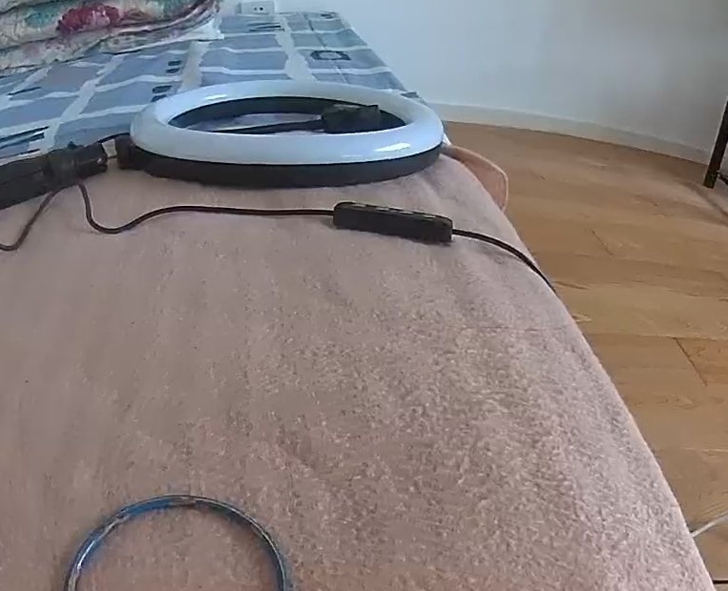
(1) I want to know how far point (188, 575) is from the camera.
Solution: 6.3 inches.
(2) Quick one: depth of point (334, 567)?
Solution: 6.6 inches.
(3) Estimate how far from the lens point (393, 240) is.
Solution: 13.3 inches.
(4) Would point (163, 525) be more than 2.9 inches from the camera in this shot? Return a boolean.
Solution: True
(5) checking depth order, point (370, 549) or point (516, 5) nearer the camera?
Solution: Point (370, 549).
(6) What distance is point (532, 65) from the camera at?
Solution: 61.6 inches.
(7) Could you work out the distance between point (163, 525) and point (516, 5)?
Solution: 64.8 inches.
